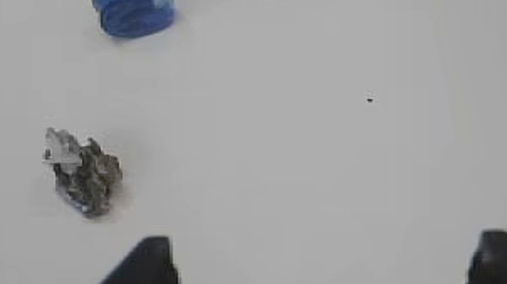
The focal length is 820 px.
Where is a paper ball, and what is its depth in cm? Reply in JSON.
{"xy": [84, 172], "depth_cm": 36.9}
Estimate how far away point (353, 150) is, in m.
0.40
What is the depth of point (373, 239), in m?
0.37
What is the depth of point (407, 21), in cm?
45.4
